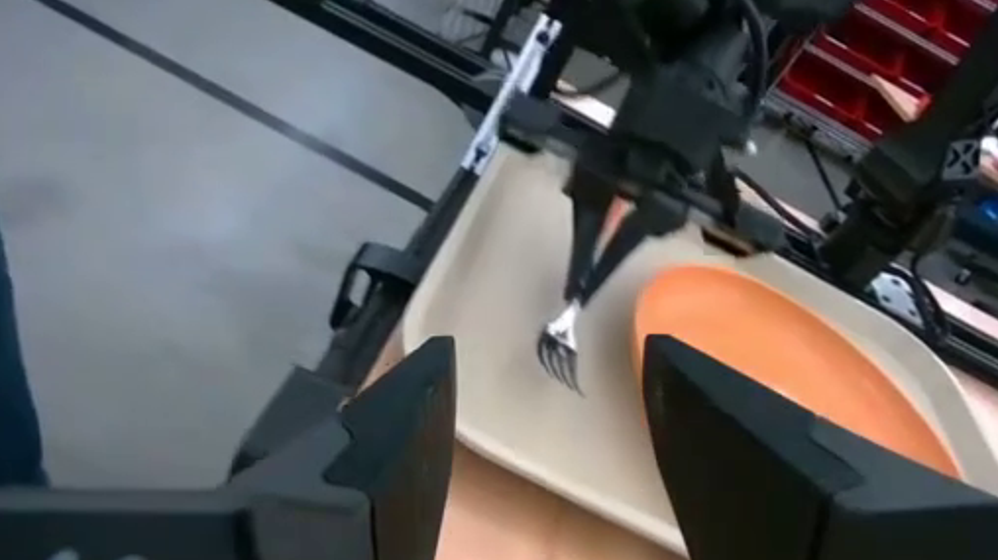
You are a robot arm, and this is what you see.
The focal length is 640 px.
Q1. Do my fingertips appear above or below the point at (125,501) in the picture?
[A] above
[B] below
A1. [A] above

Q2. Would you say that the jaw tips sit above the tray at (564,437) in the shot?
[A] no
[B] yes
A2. [B] yes

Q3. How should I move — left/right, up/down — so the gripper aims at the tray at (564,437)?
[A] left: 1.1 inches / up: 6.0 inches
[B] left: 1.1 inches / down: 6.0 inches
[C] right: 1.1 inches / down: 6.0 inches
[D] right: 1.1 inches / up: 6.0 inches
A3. [C] right: 1.1 inches / down: 6.0 inches

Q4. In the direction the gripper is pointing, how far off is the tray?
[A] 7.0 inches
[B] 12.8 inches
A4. [A] 7.0 inches

